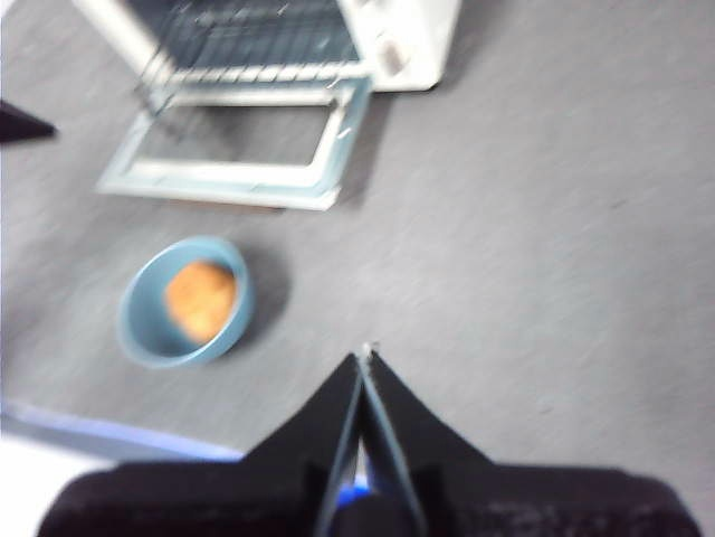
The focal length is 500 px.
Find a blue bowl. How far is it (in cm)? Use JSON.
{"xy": [150, 336], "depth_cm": 46.3}
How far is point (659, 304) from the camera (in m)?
0.379
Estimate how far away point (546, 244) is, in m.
0.427
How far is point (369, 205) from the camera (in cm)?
50.0
